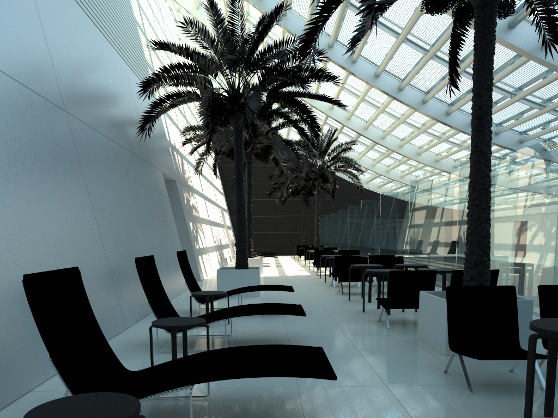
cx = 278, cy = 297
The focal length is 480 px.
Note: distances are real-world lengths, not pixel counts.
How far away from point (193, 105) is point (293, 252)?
13.1 m

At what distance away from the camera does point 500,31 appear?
10830 mm

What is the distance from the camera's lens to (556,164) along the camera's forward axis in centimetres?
616

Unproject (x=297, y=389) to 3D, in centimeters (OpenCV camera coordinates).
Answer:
(17, 84, 433)

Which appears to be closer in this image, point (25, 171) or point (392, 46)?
point (25, 171)

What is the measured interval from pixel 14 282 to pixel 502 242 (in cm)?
687

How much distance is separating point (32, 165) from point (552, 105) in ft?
45.9

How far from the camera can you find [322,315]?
8.36m

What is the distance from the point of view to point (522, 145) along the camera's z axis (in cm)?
1712

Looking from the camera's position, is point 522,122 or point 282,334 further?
point 522,122

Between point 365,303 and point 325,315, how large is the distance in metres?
1.75

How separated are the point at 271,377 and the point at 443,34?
40.9ft

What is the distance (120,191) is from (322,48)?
11.3 metres

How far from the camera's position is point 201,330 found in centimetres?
712

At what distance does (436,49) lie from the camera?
1315 centimetres

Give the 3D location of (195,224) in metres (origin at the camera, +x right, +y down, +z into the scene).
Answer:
(-3.00, -2.63, 17.14)

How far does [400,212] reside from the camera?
530 inches

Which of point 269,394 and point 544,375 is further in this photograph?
point 544,375

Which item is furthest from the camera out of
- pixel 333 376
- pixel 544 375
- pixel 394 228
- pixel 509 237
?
pixel 394 228

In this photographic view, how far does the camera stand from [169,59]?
68.4 feet

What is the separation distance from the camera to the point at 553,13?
684 cm

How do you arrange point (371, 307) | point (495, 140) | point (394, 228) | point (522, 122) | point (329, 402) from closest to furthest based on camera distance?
point (329, 402) → point (371, 307) → point (394, 228) → point (522, 122) → point (495, 140)

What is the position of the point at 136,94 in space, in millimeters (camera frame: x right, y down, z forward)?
(-3616, -5140, 12054)
